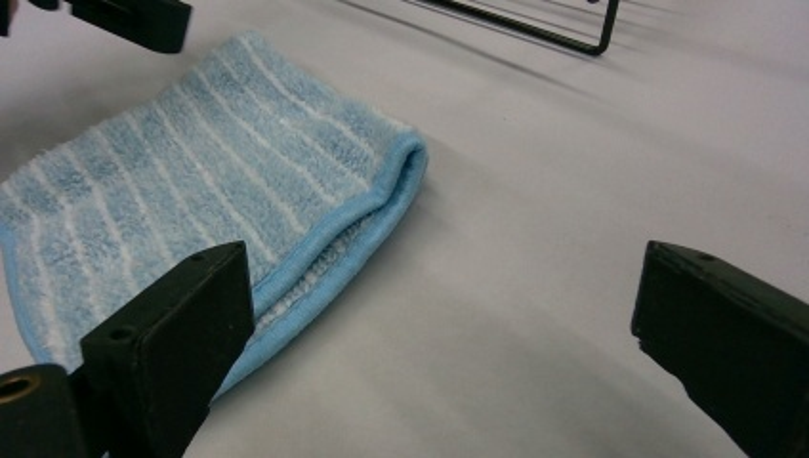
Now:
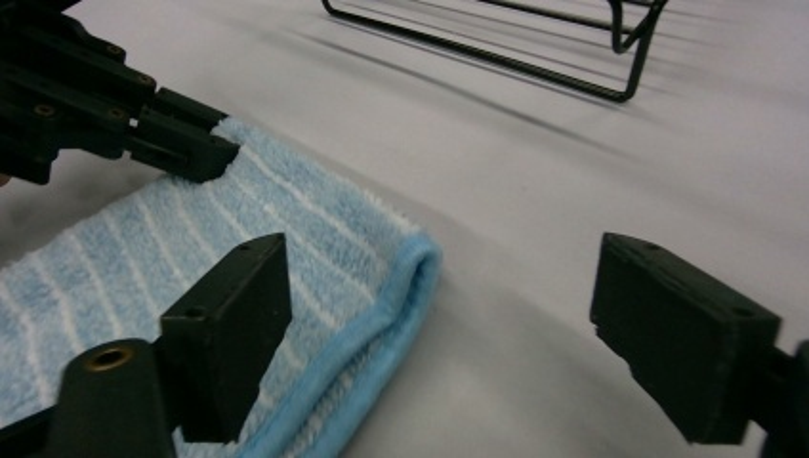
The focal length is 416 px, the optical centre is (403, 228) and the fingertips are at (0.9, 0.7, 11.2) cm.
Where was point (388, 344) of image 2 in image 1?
[376, 223]
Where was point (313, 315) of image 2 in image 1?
[318, 196]
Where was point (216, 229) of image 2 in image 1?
[235, 135]
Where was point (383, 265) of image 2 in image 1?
[379, 159]
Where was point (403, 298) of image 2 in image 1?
[394, 182]
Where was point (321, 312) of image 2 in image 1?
[324, 194]
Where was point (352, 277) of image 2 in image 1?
[352, 172]
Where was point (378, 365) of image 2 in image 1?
[368, 237]
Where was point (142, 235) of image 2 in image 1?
[164, 138]
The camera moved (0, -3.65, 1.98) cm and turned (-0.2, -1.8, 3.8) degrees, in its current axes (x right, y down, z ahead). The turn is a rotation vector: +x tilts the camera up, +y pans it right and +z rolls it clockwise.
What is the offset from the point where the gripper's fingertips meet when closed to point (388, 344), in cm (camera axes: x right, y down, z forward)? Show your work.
In image 1: (376, 223)
Lens distortion: small
Without the rotation = (376, 223) rotated by (0.2, 1.8, -3.8) degrees = (389, 223)
Shift in y = 223 − 344 = -121 px
Pixels from centre = 223 − 228 = -5 px
Depth = (focal length × move down − pixels from centre × move ahead) / shift = (416 × (-3.65) − (-5) × 1.98) / (-121) = (-1518.4 − (-9.9)) / (-121) = -1508.5 / (-121) = 12.5 cm
Right of the camera = (x − centre x) × depth / focal length = (388 − 403) × 12.5 / 416 = -0.5 cm
Down from the camera = (y − centre y) × depth / focal length = (344 − 228) × 12.5 / 416 = 3.5 cm
Offset = (right, down, depth) − fingertips = (-0.5, 3.5, 12.5) − (0.9, 0.7, 11.2) = (-1.4, 2.8, 1.3) cm
Between the fingers? no
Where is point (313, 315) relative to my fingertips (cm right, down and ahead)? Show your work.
In image 1: (318, 196)
Lens distortion: small
Without the rotation = (318, 196) rotated by (0.2, 1.8, -3.8) degrees = (330, 200)
Shift in y = 200 − 315 = -115 px
Pixels from centre = 200 − 228 = -28 px
Depth = (focal length × move down − pixels from centre × move ahead) / shift = (416 × (-3.65) − (-28) × 1.98) / (-115) = (-1518.4 − (-55.44)) / (-115) = -1462.96 / (-115) = 12.7 cm
Right of the camera = (x − centre x) × depth / focal length = (313 − 403) × 12.7 / 416 = -2.7 cm
Down from the camera = (y − centre y) × depth / focal length = (315 − 228) × 12.7 / 416 = 2.7 cm
Offset = (right, down, depth) − fingertips = (-2.7, 2.7, 12.7) − (0.9, 0.7, 11.2) = (-3.6, 2.0, 1.5) cm
Between the fingers? no
